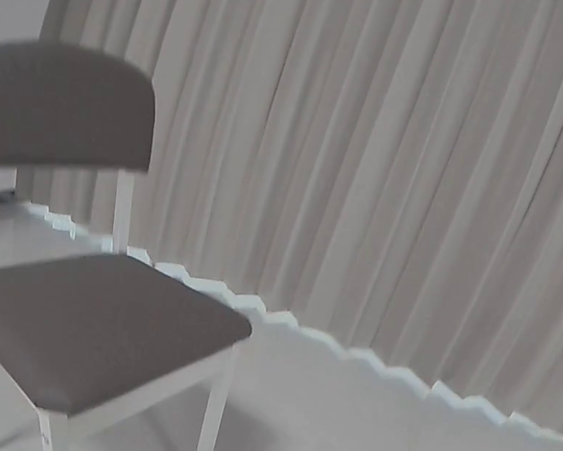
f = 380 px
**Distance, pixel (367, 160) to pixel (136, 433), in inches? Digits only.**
49.9

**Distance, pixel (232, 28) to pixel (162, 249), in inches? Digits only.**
43.0

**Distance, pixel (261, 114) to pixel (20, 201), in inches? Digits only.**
65.3

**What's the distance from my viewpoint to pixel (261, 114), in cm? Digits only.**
172.2

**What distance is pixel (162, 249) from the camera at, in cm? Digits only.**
190.7

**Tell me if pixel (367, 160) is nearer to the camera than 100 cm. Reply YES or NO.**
NO

